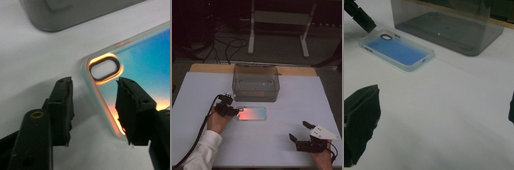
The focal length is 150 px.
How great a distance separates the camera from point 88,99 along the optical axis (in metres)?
0.128

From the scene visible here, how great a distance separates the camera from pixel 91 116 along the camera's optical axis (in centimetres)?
12.5

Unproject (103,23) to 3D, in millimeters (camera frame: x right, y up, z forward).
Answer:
(18, 58, 147)

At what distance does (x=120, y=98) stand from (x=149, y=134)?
0.027 m

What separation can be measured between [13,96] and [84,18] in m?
0.093

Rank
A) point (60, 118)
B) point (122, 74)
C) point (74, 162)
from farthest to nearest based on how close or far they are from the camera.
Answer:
point (122, 74)
point (74, 162)
point (60, 118)

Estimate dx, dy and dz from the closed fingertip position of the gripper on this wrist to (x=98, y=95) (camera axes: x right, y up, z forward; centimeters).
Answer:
(0.5, -0.1, 1.6)

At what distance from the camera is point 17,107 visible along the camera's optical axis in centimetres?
11.7

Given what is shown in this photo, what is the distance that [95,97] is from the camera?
5.07 inches

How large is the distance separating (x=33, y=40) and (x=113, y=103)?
8.7 centimetres

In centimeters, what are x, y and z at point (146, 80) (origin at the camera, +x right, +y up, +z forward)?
(5.6, 0.4, 14.0)

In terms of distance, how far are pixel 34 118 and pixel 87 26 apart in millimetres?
106

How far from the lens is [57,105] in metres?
0.073

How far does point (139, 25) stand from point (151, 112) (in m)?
0.111

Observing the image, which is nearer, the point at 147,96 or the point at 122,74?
the point at 147,96

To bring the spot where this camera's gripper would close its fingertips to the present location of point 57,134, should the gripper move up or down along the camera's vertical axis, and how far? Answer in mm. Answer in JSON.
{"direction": "down", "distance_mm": 18}

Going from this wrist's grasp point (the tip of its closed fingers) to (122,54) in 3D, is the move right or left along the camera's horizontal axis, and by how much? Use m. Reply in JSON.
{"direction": "right", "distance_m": 0.028}

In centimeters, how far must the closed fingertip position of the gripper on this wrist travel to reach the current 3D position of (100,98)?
1.7

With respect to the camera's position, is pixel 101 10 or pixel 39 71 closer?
pixel 39 71

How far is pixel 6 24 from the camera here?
0.429ft

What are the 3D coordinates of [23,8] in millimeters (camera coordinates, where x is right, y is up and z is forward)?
(-55, 69, 137)

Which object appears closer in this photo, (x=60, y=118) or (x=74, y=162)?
(x=60, y=118)

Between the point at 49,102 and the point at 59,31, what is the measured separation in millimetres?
85

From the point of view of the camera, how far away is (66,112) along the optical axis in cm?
7.9

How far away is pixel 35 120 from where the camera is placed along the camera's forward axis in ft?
0.215

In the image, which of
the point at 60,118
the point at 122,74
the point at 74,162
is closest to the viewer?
the point at 60,118

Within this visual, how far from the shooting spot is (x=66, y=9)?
0.142 m
